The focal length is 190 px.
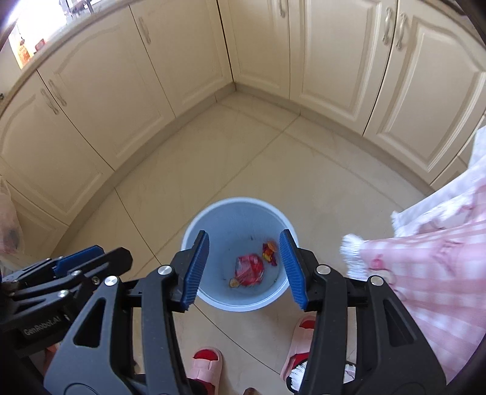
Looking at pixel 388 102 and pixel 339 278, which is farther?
pixel 388 102

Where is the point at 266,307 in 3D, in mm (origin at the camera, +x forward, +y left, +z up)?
(505, -69, -373)

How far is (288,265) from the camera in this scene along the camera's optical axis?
0.310ft

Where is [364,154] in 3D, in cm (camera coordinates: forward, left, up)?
(75.4, -56.5, 16.4)

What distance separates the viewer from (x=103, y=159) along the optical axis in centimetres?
71.1

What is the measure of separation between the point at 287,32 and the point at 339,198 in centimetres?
71.9

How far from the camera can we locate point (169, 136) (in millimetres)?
969

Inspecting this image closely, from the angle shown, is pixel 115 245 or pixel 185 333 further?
pixel 115 245

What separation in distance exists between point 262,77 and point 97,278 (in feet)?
3.449

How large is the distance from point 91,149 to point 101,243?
1.479 feet

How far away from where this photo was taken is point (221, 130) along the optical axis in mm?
942

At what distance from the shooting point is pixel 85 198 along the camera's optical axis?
0.710m

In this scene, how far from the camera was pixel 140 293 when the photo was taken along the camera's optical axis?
0.062m

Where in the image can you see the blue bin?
(194,230)

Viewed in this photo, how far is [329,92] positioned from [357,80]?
15.5cm

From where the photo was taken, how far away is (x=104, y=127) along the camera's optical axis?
0.636 meters

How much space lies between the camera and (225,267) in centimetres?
57.5

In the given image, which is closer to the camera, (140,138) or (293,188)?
(293,188)
